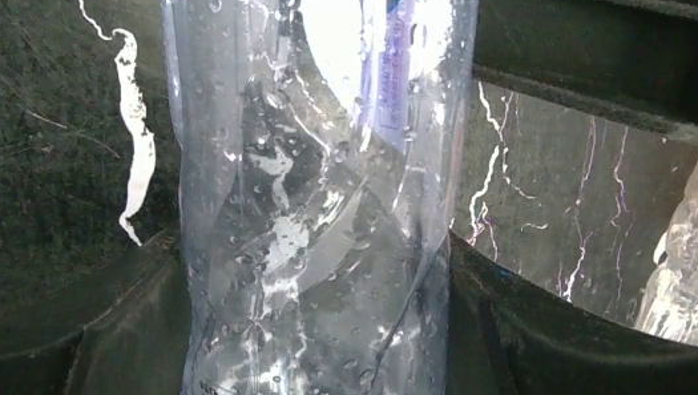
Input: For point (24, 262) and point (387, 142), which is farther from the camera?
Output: Point (24, 262).
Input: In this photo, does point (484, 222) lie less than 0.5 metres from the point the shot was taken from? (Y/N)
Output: Y.
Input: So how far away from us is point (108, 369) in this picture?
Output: 0.079 metres.
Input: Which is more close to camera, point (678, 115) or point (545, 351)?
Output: Point (545, 351).
